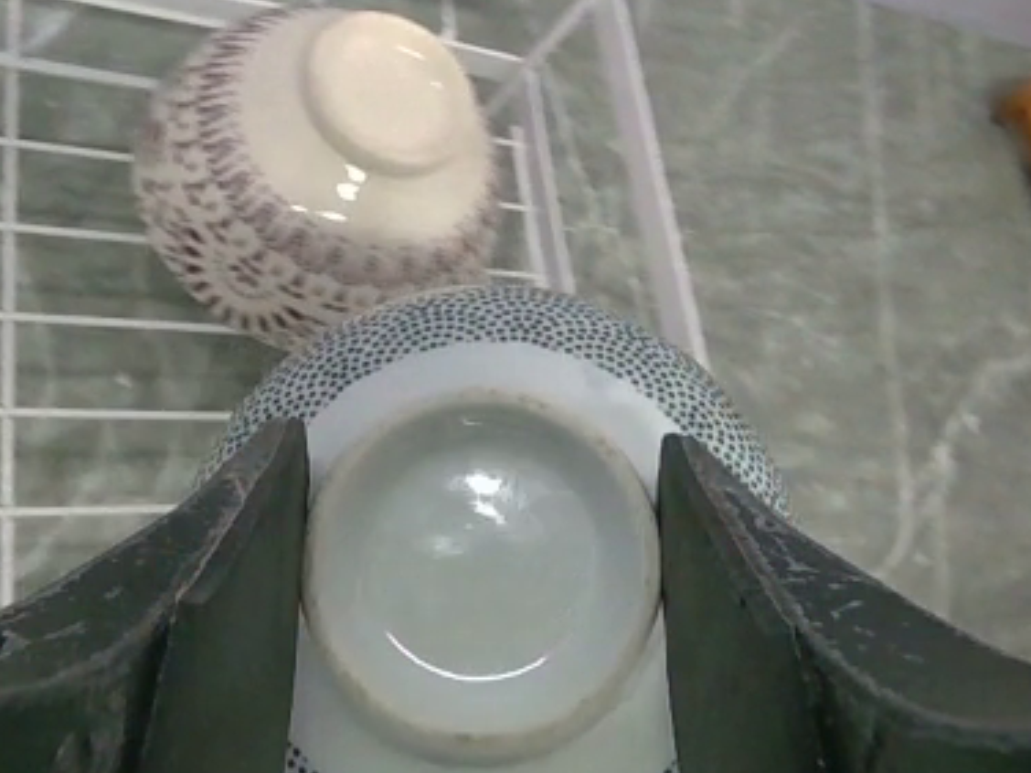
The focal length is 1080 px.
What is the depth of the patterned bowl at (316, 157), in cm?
29.8
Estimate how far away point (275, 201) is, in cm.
28.1
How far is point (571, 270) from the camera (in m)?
0.433
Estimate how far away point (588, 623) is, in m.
0.142
